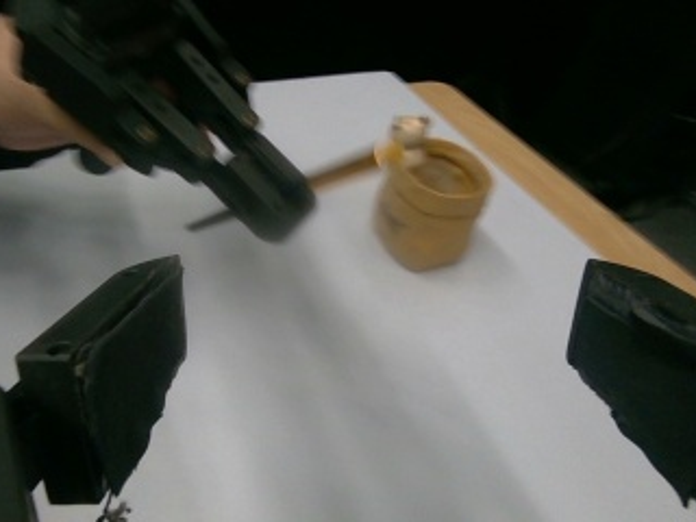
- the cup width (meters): 0.073
